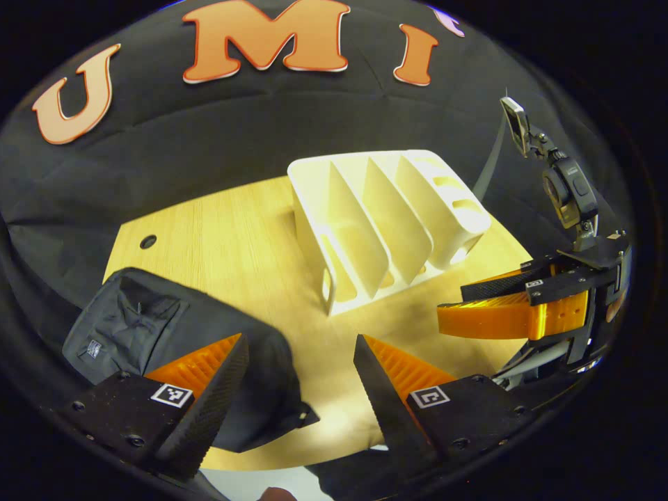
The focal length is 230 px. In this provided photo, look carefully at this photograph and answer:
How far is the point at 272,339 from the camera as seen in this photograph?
31.2 centimetres

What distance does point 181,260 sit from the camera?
413 mm

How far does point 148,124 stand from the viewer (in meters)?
0.283

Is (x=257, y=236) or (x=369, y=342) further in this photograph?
(x=257, y=236)

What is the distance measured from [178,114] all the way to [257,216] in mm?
353

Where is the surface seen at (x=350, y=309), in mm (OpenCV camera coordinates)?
(32, 119, 387)

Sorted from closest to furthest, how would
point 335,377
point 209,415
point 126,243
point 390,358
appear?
1. point 209,415
2. point 390,358
3. point 335,377
4. point 126,243

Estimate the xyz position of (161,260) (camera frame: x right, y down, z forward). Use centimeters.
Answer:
(-39.7, 2.4, 40.6)

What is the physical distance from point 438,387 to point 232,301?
381 mm

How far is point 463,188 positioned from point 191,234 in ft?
2.112

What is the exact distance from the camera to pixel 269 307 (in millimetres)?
373

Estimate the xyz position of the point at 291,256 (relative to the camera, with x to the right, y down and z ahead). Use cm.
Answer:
(-8.7, 1.4, 45.0)

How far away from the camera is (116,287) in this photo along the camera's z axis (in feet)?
0.873

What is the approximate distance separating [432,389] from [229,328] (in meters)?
0.309

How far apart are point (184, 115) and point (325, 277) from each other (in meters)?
0.496

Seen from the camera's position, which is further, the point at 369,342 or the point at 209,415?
the point at 369,342

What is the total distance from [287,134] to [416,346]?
611 mm

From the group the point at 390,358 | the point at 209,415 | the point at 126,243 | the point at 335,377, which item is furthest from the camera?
the point at 126,243

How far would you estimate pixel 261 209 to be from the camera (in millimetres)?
533

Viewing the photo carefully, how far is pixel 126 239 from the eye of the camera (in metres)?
0.433

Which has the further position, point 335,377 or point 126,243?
point 126,243

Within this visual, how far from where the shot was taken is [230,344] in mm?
120

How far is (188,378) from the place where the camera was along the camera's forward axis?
0.072 m
